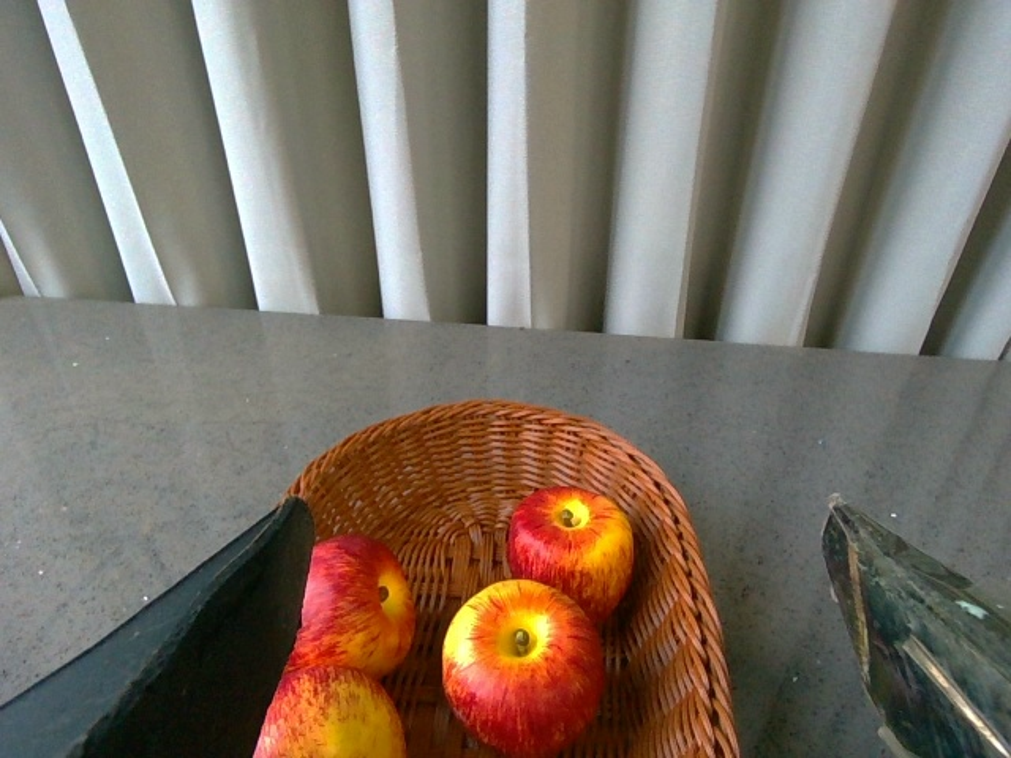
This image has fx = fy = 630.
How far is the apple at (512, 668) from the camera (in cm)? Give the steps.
True span ~ 7.0 cm
Opposite edges: (443, 668), (604, 668)
Apparent span = 604 - 443 = 161 px
Distance from the camera = focal length * true span / apparent span = 630 * 7.0 / 161 = 27.4 cm
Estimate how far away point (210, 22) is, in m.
0.54
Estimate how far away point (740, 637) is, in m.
0.36
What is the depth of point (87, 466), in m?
0.49
